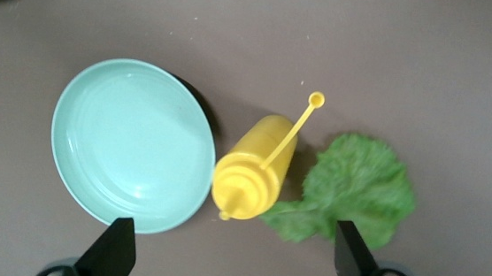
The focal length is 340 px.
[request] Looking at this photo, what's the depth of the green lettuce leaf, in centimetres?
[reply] Roughly 34.3 centimetres.
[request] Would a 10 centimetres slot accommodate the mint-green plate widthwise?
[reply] No.
